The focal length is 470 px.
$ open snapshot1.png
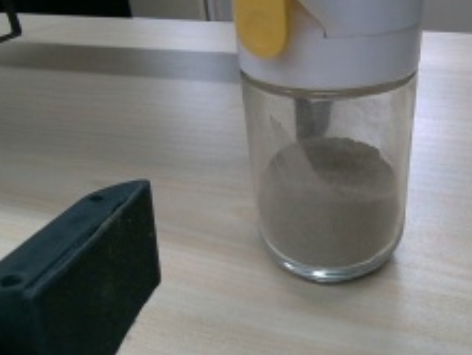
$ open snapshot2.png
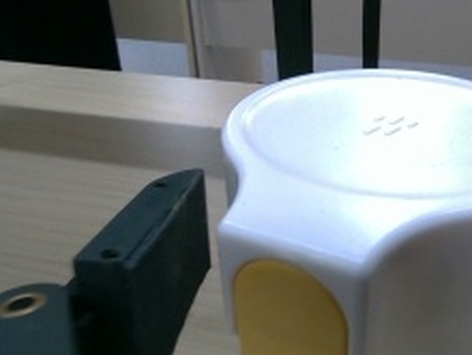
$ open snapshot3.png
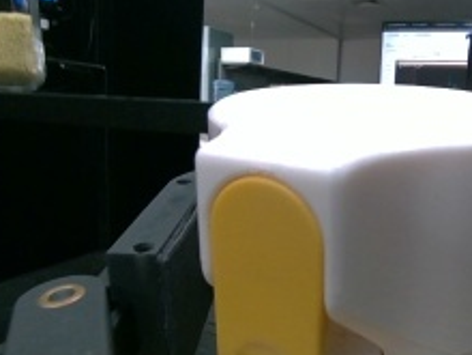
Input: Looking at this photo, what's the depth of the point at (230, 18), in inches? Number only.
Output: 207.2
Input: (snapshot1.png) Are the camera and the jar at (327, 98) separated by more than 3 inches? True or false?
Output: true
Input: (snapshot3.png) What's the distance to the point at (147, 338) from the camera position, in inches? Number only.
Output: 3.1
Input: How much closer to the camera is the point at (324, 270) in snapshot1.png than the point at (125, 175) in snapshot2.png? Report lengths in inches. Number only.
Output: 5.5
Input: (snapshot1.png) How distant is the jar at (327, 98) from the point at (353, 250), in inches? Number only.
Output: 2.3
